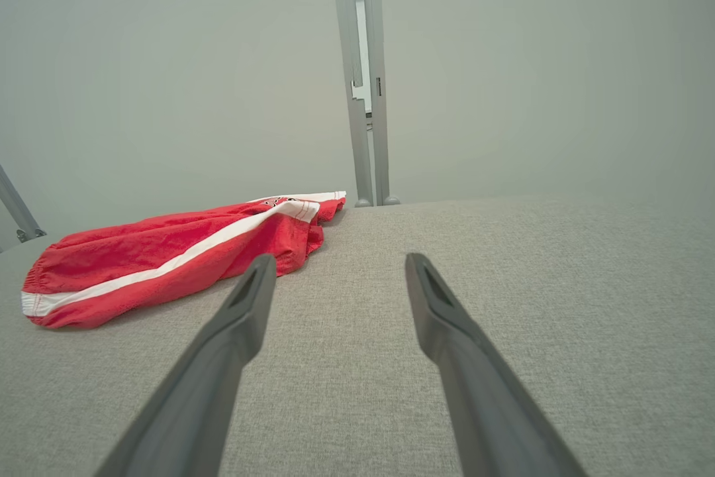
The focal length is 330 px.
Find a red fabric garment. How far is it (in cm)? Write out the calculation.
Pixel: (118, 269)
Edges: (22, 293), (322, 231)
Size in the image = sqrt((322 - 22)^2 + (293 - 231)^2) = 306 px
Real size: about 30.3 cm
Distance = focal length * real size / size in the image = 330 * 30.3 / 306 = 32.7 cm
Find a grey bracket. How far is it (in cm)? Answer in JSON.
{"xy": [347, 27], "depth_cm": 62.4}
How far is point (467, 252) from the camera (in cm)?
33.3
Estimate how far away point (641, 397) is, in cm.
19.1
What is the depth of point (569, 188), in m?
0.716
